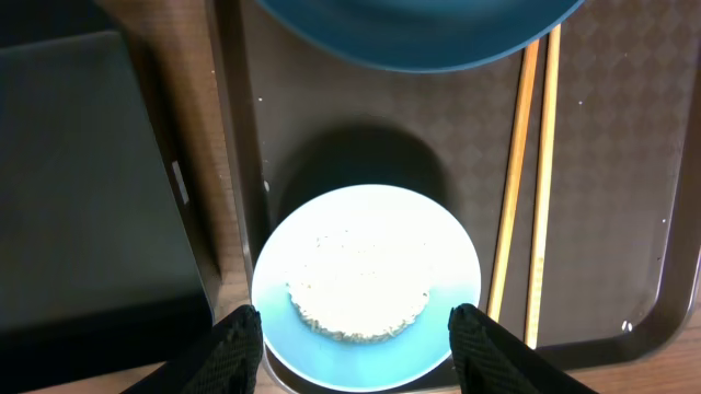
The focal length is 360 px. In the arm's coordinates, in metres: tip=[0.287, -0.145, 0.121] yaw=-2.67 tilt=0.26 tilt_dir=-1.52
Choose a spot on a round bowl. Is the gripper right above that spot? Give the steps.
Round bowl: at (364, 213)
Going straight down, the gripper lands at: (330, 214)
Offset right in the image ~ 0.020 m
Offset up in the image ~ -0.001 m
Image right, in the arm's axes = (cos(yaw), sin(yaw)) = (cos(-2.67), sin(-2.67)) = (-0.891, -0.454)
Image up, in the arm's axes = (-sin(yaw), cos(yaw)) = (0.454, -0.891)
Move = offset right * image right + offset up * image up = 0.020 * (-0.891, -0.454) + (-0.001) * (0.454, -0.891) = (-0.018, -0.008) m
Goal = tip + move = (0.287, -0.145) + (-0.018, -0.008) = (0.269, -0.153) m
Length of the move = sqrt((-0.018)**2 + (-0.008)**2) = 0.01970 m
Lined up (within 0.02 m)? 0.01970 < 0.02, so yes
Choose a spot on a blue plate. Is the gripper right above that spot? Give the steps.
Blue plate: at (414, 36)
Going straight down, the gripper lands at: (330, 214)
Offset right in the image ~ 0.045 m
Offset up in the image ~ 0.096 m
Image right, in the arm's axes = (cos(yaw), sin(yaw)) = (cos(-2.67), sin(-2.67)) = (-0.891, -0.454)
Image up, in the arm's axes = (-sin(yaw), cos(yaw)) = (0.454, -0.891)
Move = offset right * image right + offset up * image up = 0.045 * (-0.891, -0.454) + 0.096 * (0.454, -0.891) = (0.003, -0.106) m
Goal = tip + move = (0.287, -0.145) + (0.003, -0.106) = (0.290, -0.251) m
Length of the move = sqrt(0.003**2 + (-0.106)**2) = 0.106 m
Lined up (within 0.02 m)? 0.106 >= 0.02, so no
